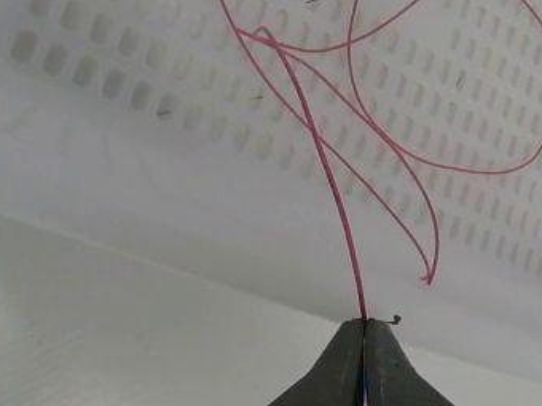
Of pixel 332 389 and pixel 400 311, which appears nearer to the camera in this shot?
pixel 332 389

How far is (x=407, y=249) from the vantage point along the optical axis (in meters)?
0.262

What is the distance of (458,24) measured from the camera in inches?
10.83

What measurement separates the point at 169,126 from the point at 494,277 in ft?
0.515

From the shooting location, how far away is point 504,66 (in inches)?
11.14

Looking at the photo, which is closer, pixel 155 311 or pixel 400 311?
pixel 400 311

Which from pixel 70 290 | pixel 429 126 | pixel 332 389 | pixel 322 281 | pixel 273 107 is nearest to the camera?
pixel 332 389

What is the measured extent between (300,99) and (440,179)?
0.234 feet

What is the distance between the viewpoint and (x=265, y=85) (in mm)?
244

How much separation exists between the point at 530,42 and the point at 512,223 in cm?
8.7

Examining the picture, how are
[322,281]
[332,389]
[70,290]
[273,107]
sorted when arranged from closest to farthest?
[332,389] < [322,281] < [70,290] < [273,107]

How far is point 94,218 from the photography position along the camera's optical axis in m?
0.128

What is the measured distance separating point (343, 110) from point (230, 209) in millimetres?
61

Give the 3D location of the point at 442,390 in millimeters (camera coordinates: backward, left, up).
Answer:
(-271, -77, -85)

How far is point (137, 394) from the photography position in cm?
22.7

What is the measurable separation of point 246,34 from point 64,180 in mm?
132

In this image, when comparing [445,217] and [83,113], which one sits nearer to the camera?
[83,113]

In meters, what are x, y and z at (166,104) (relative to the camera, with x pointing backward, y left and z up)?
(-0.232, 0.036, 0.034)

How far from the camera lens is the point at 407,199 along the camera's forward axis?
0.861 feet

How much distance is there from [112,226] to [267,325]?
0.126 m

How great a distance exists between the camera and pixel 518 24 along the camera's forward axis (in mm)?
287

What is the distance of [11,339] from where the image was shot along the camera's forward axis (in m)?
0.215

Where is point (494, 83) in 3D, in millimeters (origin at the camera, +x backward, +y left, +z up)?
(-280, -102, 55)
